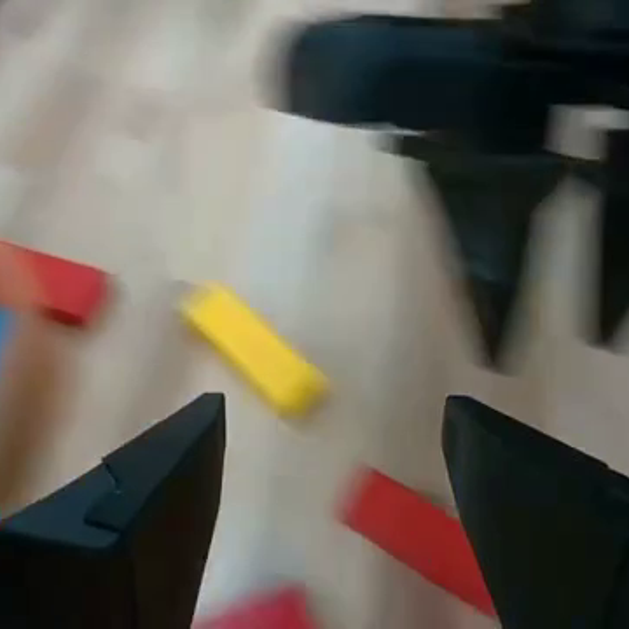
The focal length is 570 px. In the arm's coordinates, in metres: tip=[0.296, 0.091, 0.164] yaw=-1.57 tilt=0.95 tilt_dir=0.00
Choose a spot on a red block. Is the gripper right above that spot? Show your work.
Red block: at (420, 537)
Spot straight below the gripper: (309, 574)
Gap right in the image ≈ 0.046 m
Gap up in the image ≈ 0.012 m
Image right, in the arm's axes = (cos(yaw), sin(yaw)) = (cos(-1.57), sin(-1.57)) = (0.001, -1.000)
Image up, in the arm's axes = (-sin(yaw), cos(yaw)) = (1.000, 0.001)
Move = gap right * image right + gap up * image up = 0.046 * (0.001, -1.000) + 0.012 * (1.000, 0.001) = (0.012, -0.046) m
New position = tip + move = (0.296, 0.091) + (0.012, -0.046) = (0.308, 0.045) m
Length of the move = sqrt(0.012^2 + (-0.046)^2) = 0.048 m
Lined up (within 0.02 m)? 0.048 >= 0.02, so no
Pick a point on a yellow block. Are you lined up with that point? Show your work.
Yellow block: at (250, 350)
Spot straight below the gripper: (309, 574)
Gap right in the image ≈ -0.026 m
Gap up in the image ≈ 0.093 m
Image right, in the arm's axes = (cos(yaw), sin(yaw)) = (cos(-1.57), sin(-1.57)) = (0.001, -1.000)
Image up, in the arm's axes = (-sin(yaw), cos(yaw)) = (1.000, 0.001)
Move = gap right * image right + gap up * image up = -0.026 * (0.001, -1.000) + 0.093 * (1.000, 0.001) = (0.093, 0.026) m
New position = tip + move = (0.296, 0.091) + (0.093, 0.026) = (0.389, 0.117) m
Length of the move = sqrt(0.093^2 + 0.026^2) = 0.097 m
Lined up (within 0.02 m)? 0.097 >= 0.02, so no
